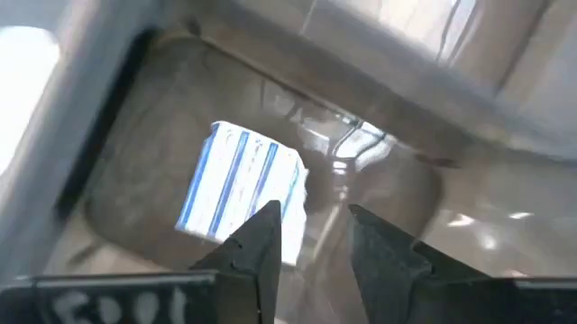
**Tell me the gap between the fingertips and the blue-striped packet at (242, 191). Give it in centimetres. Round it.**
about 5 cm

